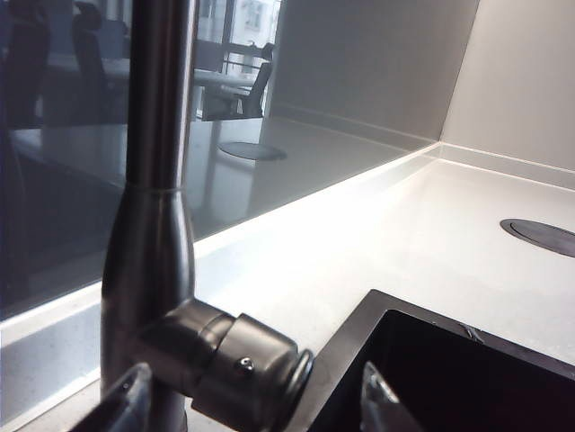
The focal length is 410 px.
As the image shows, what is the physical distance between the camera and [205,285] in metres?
0.355

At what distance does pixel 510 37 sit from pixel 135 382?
1.229 m

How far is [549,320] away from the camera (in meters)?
0.426

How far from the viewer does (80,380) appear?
24.6 cm

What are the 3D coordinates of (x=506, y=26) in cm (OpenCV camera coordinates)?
(53.9, -48.6, 104.6)

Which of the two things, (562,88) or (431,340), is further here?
(562,88)

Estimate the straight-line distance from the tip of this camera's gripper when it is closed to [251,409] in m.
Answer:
0.076

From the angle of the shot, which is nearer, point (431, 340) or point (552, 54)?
point (431, 340)

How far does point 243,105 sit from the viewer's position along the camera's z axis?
36.1 cm

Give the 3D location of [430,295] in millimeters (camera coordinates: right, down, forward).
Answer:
(145, 84, 438)

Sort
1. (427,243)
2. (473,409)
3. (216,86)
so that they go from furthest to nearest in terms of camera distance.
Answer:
(427,243) > (473,409) > (216,86)

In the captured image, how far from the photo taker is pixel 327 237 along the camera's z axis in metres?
0.547

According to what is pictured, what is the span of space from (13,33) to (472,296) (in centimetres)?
45.2

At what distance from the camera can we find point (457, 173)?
3.668ft

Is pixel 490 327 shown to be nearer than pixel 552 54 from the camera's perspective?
Yes

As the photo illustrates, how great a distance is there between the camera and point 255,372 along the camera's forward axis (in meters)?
0.163

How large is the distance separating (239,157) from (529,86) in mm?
987

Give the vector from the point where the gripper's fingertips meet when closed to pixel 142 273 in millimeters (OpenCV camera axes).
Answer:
(-56, -14, 80)

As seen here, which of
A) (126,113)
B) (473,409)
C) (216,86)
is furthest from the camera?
(473,409)

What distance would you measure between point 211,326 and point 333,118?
0.408 meters

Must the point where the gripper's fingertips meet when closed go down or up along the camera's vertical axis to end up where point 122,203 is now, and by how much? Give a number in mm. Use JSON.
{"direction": "up", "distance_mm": 44}

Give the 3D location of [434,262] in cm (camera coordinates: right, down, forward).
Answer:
(17.9, 5.8, 52.4)

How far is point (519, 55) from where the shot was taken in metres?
1.050

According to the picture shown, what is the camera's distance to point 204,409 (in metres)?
0.169

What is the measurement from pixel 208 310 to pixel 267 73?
0.855 ft

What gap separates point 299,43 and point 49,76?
265mm

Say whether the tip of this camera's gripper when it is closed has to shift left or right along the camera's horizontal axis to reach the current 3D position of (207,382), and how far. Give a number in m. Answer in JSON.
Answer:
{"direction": "left", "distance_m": 0.026}
